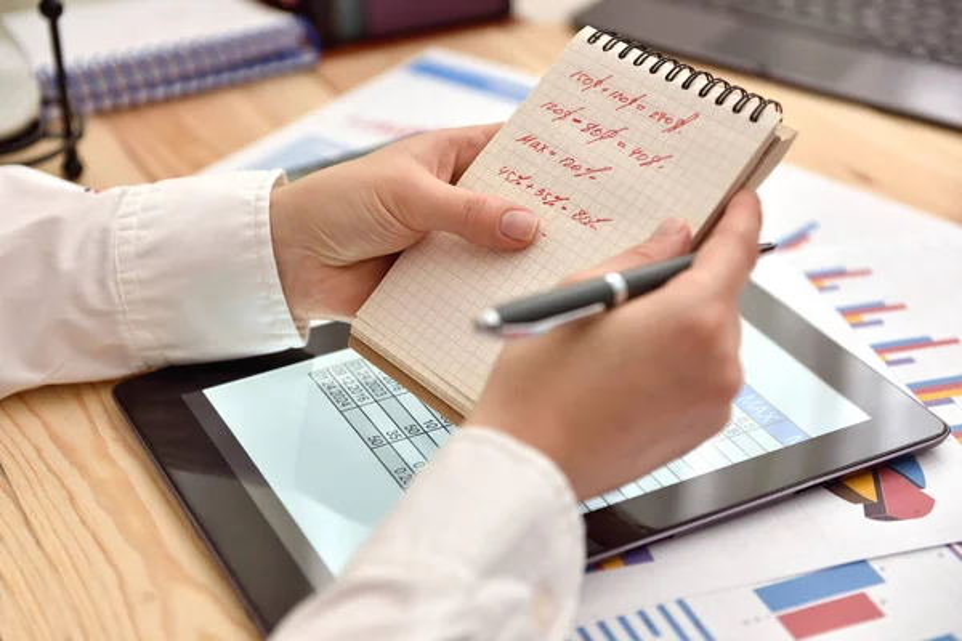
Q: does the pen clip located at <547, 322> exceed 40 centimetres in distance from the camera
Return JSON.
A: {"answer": true}
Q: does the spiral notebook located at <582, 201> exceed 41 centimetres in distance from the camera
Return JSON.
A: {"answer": true}
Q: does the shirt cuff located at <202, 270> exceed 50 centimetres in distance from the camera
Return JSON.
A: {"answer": true}
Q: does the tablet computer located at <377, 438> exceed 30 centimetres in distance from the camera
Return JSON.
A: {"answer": true}
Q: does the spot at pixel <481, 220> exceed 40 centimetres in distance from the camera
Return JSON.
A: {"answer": true}
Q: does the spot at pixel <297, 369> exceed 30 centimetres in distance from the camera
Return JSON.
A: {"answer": true}
